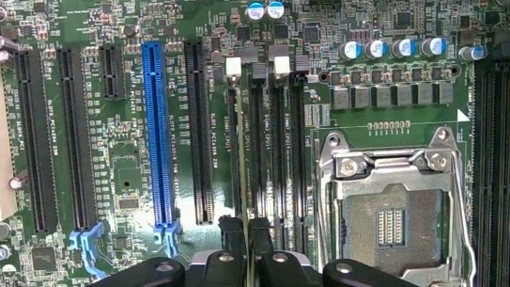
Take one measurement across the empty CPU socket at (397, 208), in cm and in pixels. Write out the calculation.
True size ≈ 6.5 cm
Endpoints: (336, 210), (464, 206)
Size in pixels = √((464 − 336)² + (210 − 206)²) = 128 px
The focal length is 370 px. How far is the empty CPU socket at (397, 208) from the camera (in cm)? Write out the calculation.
Distance from the camera = focal length × true size ÷ size in pixels = 370 × 6.5 ÷ 128 = 18.8 cm
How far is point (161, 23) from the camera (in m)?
0.182
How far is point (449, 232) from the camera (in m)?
0.189
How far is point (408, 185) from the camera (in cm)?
18.4
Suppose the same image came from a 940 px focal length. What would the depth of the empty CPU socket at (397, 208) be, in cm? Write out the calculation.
Distance from the camera = focal length × true size ÷ size in pixels = 940 × 6.5 ÷ 128 = 47.7 cm
